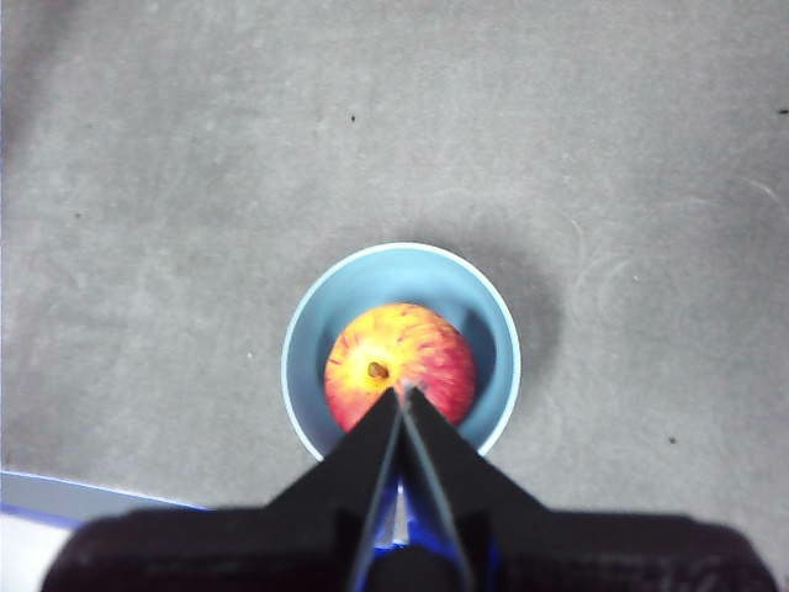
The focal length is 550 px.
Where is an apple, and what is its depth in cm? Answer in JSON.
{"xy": [397, 363], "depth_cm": 26.0}
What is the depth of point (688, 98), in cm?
31.4
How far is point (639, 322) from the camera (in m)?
0.298
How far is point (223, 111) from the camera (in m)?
0.396
